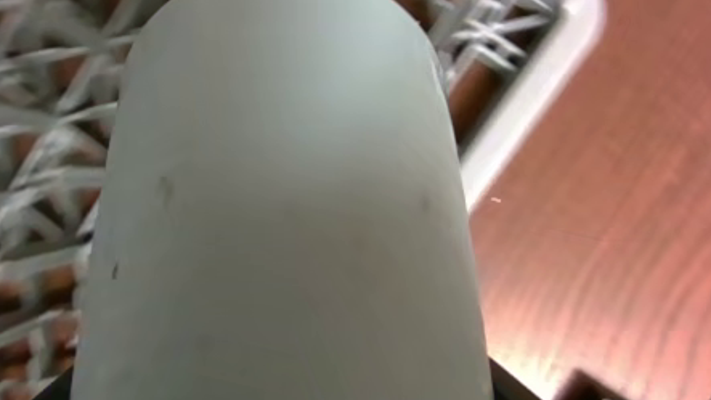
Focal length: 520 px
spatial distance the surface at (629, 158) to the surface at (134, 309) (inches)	12.0
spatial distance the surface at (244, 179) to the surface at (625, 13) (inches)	11.9
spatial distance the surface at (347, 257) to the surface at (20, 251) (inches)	11.6
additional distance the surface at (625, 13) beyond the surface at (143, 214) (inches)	9.3
